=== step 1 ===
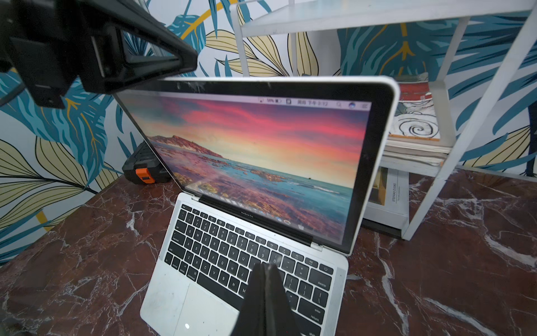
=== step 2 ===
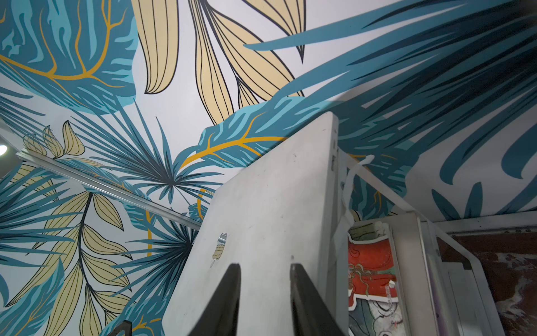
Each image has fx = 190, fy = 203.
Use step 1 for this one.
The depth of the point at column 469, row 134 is 0.21 m.
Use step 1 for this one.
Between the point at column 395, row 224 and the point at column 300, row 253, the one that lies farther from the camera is the point at column 395, row 224.
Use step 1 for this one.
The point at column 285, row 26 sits 0.23 m from the camera.
